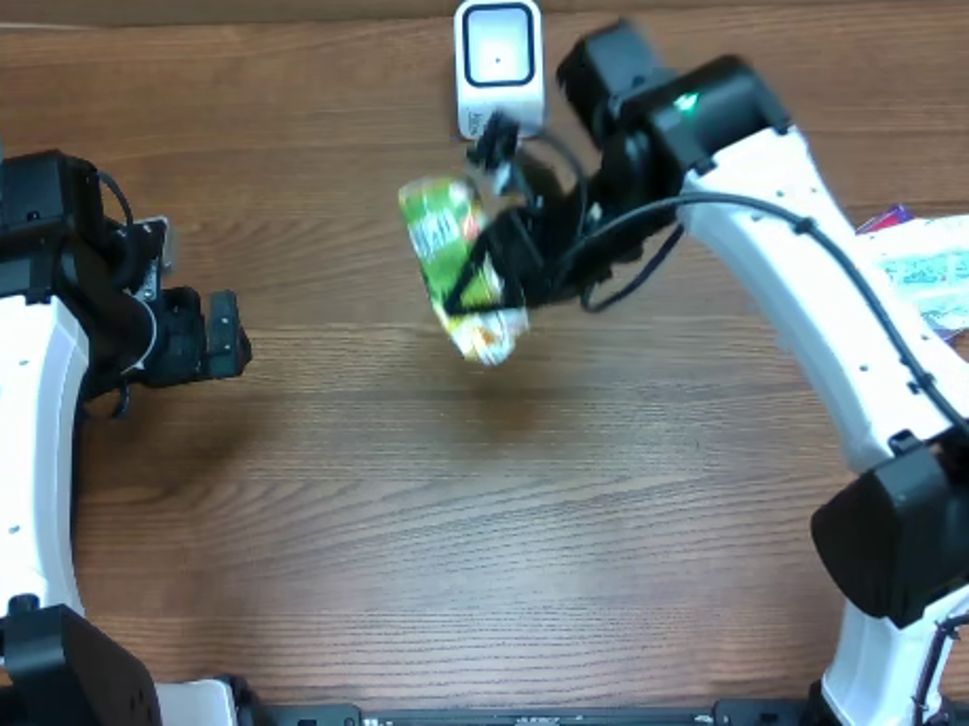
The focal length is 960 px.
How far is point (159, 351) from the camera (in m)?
0.69
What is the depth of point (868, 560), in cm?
48.0
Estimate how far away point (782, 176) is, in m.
0.50
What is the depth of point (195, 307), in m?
0.70
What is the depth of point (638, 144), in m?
0.53
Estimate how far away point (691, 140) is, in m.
0.51
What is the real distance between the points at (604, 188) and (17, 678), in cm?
42.9
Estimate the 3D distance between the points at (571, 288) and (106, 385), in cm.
34.1
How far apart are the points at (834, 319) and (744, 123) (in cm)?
11.7
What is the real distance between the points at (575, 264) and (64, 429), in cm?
32.8
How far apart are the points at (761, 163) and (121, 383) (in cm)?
46.1
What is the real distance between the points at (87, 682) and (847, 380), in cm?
37.4
